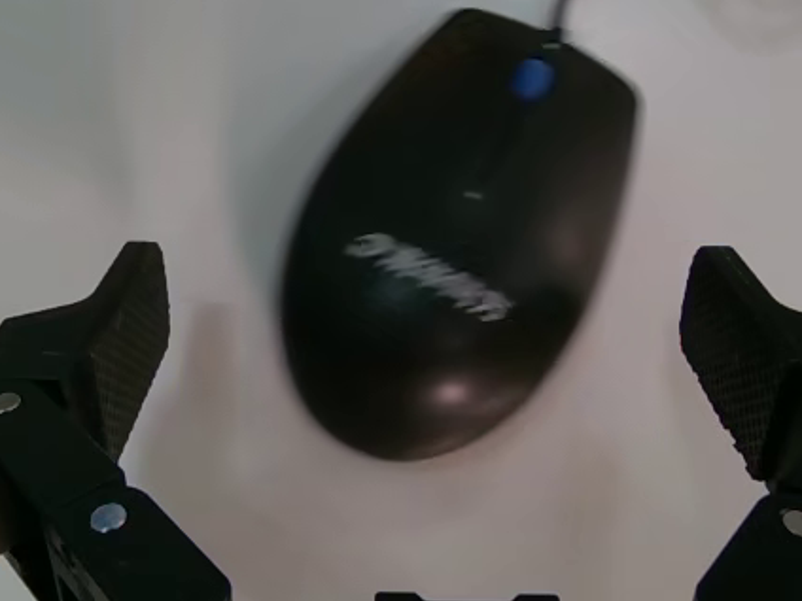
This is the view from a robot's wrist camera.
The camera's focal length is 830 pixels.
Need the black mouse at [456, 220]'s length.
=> roughly 10.0 centimeters
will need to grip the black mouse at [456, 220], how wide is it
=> roughly 6.1 centimeters
